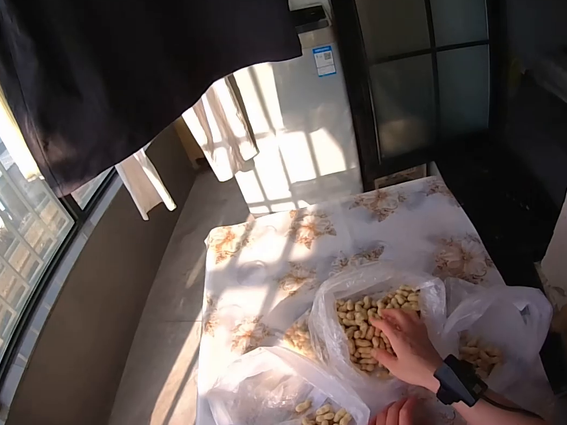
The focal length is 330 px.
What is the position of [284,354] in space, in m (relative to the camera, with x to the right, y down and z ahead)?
(0.003, 0.212, 0.467)

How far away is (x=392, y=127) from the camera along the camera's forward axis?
4.319 feet

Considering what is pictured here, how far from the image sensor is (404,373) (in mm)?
404

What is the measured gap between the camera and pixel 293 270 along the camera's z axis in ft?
2.270

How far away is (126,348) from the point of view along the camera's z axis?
4.702 feet

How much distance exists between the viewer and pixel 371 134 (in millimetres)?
1323

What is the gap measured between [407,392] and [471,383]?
166 millimetres

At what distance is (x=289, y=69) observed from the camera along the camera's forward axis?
1.081 metres

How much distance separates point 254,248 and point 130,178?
0.523 m

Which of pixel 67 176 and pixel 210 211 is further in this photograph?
pixel 210 211

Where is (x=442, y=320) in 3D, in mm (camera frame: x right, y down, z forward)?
(241, 163, 442)

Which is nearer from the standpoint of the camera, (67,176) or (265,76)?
(67,176)

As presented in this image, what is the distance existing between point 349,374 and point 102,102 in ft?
1.601

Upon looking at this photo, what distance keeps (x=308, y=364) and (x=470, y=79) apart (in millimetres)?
1395

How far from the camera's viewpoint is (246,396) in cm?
48.1

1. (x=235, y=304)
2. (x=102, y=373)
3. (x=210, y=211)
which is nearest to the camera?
(x=235, y=304)

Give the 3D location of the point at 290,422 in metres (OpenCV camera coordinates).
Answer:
(0.013, 0.324, 0.437)

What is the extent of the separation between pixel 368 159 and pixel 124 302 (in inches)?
51.80

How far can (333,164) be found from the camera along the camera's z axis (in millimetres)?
1336

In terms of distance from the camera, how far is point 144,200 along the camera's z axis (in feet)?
3.603

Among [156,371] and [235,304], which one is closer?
[235,304]

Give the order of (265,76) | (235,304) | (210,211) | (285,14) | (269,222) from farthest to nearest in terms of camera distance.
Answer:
(210,211), (265,76), (269,222), (235,304), (285,14)

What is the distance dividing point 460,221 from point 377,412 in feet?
1.457
